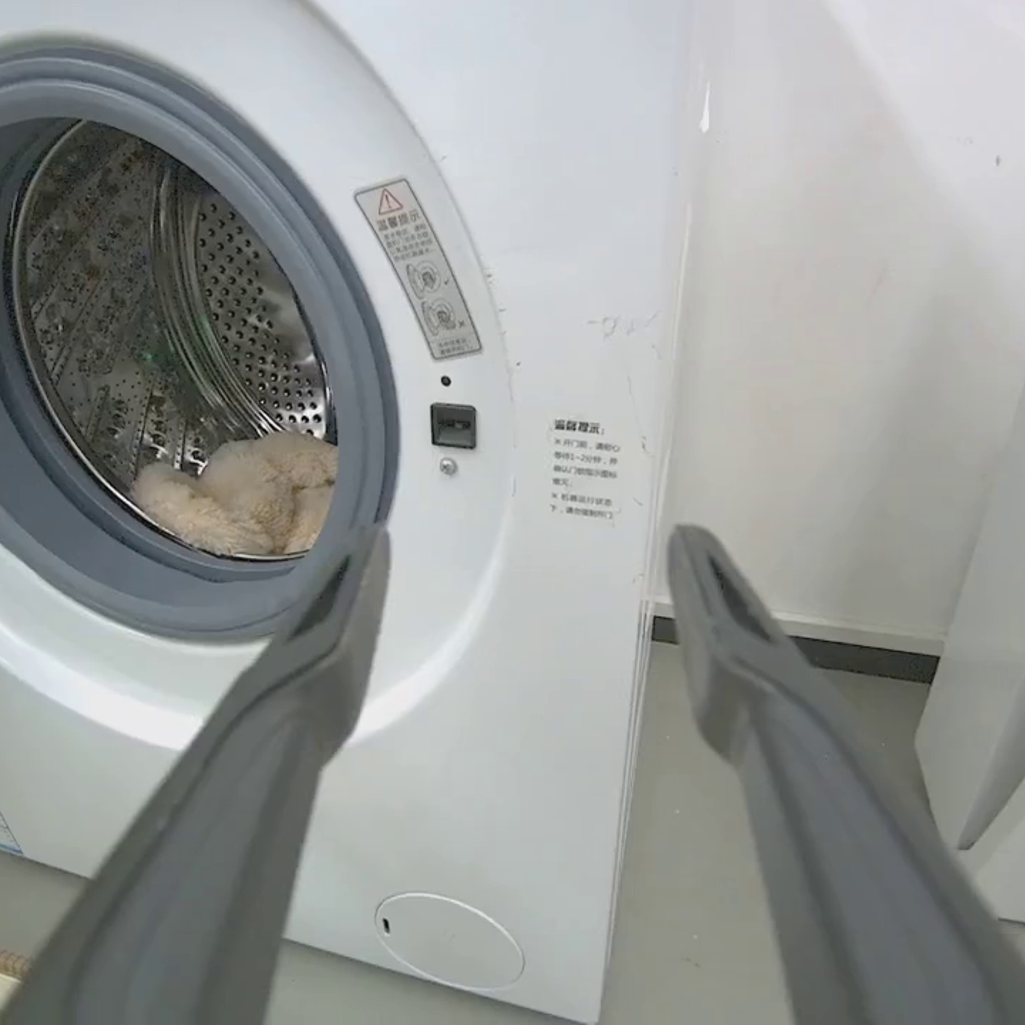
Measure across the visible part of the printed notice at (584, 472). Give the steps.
Real span ≈ 4.7 cm
Opposite edges: (584, 518), (586, 420)
Span in the image = √((586 − 584)² + (518 − 420)²) = 98 px
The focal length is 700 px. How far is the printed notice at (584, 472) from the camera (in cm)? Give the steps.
Distance from the camera = focal length × real span ÷ span in the image = 700 × 4.7 ÷ 98 = 33.6 cm
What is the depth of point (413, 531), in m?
0.382
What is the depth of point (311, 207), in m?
0.323
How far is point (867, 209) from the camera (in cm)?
68.4
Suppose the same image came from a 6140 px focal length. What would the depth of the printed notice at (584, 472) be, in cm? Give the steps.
Distance from the camera = focal length × real span ÷ span in the image = 6140 × 4.7 ÷ 98 = 294.5 cm
